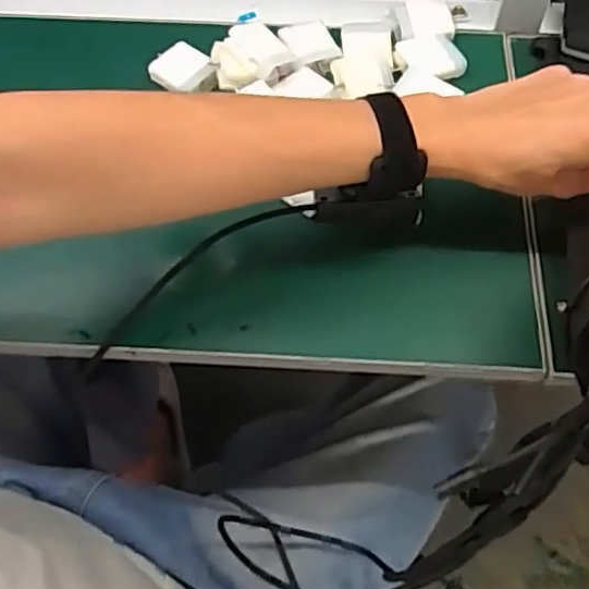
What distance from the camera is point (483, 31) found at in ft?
1.870

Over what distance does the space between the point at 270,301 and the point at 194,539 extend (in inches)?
10.00

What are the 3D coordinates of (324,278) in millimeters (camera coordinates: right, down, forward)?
(22, -15, 485)

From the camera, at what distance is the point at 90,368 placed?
929mm

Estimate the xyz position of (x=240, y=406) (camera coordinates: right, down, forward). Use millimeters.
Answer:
(-81, 162, 1124)

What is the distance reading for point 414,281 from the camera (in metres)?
0.480

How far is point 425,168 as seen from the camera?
0.407 m

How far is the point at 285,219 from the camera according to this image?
1.651 feet

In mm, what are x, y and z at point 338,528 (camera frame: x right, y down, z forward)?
(39, 190, 629)

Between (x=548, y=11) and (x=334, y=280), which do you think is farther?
(x=548, y=11)

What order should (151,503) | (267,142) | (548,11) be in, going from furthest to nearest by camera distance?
(151,503) → (548,11) → (267,142)

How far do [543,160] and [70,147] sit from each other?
10.40 inches

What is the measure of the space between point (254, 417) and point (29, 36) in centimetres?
66.7

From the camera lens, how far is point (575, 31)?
21.05 inches

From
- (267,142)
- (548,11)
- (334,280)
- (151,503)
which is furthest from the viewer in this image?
(151,503)

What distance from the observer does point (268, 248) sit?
49.6cm

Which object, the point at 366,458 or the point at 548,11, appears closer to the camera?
the point at 548,11

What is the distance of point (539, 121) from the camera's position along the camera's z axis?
0.393 metres

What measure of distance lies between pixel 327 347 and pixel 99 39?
1.158 ft

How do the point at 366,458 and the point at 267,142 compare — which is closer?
the point at 267,142

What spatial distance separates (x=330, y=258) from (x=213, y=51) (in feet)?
0.647

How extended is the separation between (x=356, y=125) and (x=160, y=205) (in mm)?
122

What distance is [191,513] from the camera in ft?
2.112
